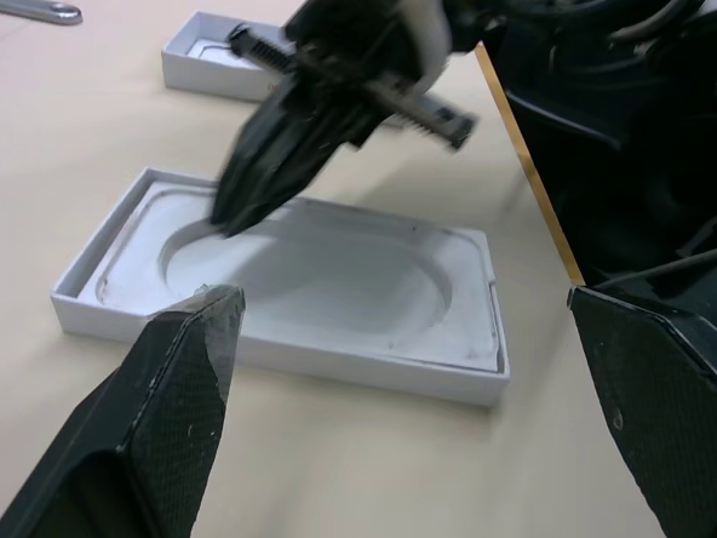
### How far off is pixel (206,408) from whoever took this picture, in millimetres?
approximately 78 mm

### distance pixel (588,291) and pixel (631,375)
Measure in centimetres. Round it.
approximately 2 cm

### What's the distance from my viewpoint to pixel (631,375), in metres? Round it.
approximately 0.08 m

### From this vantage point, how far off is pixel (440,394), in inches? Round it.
approximately 8 in

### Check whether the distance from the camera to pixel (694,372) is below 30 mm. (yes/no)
no

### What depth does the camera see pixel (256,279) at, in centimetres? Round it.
approximately 22 cm

